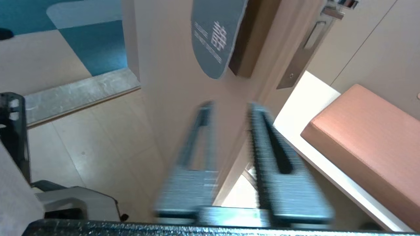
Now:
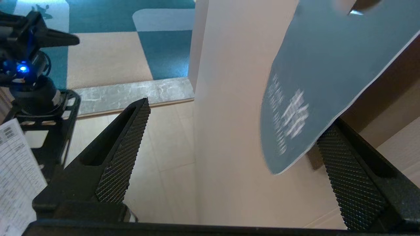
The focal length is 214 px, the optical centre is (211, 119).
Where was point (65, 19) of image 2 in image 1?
out of view
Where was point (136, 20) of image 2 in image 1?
[52, 16]
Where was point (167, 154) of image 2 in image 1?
[127, 143]
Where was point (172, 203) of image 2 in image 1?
[144, 183]
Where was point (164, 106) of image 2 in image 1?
[112, 99]
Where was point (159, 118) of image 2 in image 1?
[110, 112]
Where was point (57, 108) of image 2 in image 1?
[2, 111]
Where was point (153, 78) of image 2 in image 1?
[92, 74]
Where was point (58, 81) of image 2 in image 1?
out of view
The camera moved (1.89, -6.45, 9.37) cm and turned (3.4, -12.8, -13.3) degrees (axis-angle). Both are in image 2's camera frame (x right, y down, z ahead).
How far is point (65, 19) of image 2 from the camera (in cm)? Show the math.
In image 1: out of view, so can't triangulate
Estimated depth ≈ 208.9 cm
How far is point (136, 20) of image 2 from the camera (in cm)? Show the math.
In image 1: (52, 16)
Lens distortion: small
With the camera's turn undone = (52, 16) rotated by (-3.4, 12.8, 13.3) degrees = (141, 18)
Disparity in x = 141 - 136 = 5 px, too small to triangulate
Estimated depth ≈ 219.6 cm
